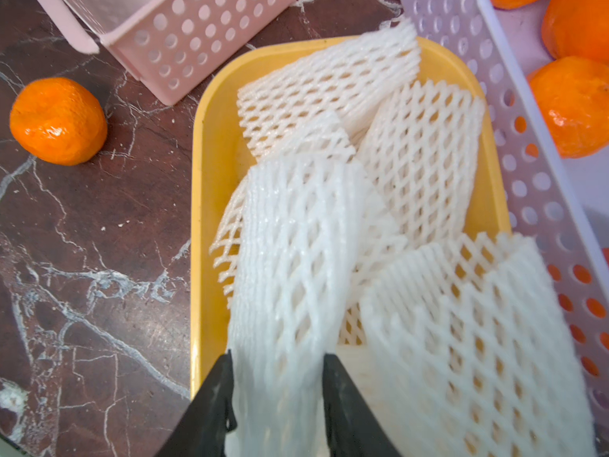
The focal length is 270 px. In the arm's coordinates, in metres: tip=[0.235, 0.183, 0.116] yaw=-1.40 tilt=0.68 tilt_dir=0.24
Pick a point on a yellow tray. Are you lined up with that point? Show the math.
Yellow tray: at (215, 147)
Spot straight below the gripper: (277, 368)
Error right in the picture ≈ -0.044 m
Error up in the picture ≈ 0.105 m
Picture right, in the arm's axes = (cos(yaw), sin(yaw)) = (cos(-1.40), sin(-1.40)) = (0.170, -0.985)
Picture up, in the arm's axes = (-sin(yaw), cos(yaw)) = (0.985, 0.170)
Move = error right · picture right + error up · picture up = -0.044 · (0.170, -0.985) + 0.105 · (0.985, 0.170) = (0.096, 0.061) m
New position = tip + move = (0.235, 0.183) + (0.096, 0.061) = (0.331, 0.244) m
Distance to move = √(0.096² + 0.061²) = 0.114 m
Lined up (within 0.02 m)? 0.114 ≥ 0.02, so no
